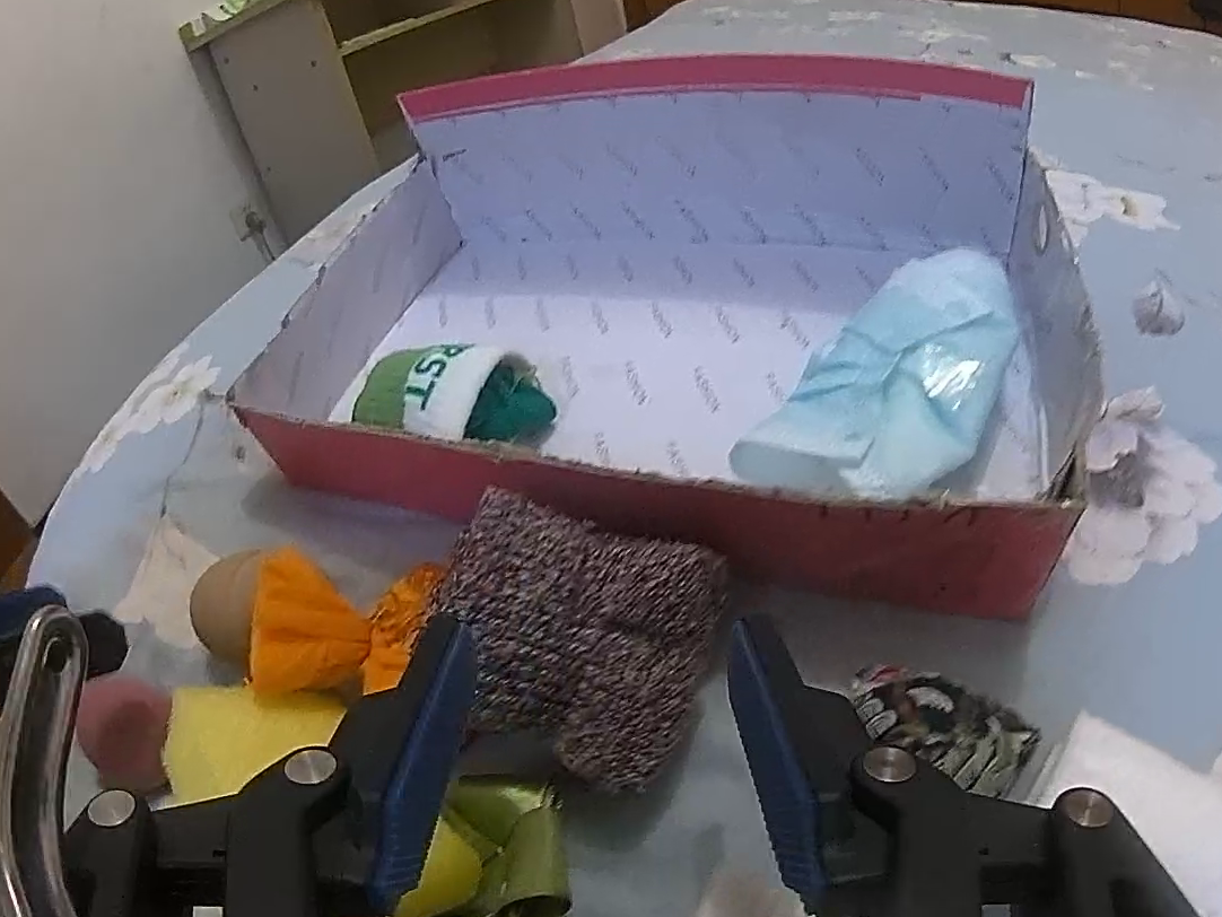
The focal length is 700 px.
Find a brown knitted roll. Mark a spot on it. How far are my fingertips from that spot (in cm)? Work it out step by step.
Where the fingertips would meet: at (611, 646), depth ≈ 12.9 cm
Brown knitted roll: at (592, 634), depth ≈ 14.7 cm
Ahead = object depth - fingertip depth = 14.7 - 12.9 = 1.8 cm
Right of the fingertips ≈ -0.4 cm
Down from the fingertips ≈ 0.2 cm
Total distance = sqrt(ahead^2 + right^2 + down^2) = sqrt(1.8^2 + (-0.4)^2 + 0.2^2) = 1.9 cm
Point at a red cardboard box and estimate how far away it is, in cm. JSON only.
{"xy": [637, 498], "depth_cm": 17.3}
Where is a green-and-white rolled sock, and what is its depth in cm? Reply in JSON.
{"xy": [445, 394], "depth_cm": 21.9}
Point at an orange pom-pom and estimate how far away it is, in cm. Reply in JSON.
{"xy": [316, 621], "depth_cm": 16.5}
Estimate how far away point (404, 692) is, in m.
0.09
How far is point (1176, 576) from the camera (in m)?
0.15
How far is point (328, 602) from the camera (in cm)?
17.0
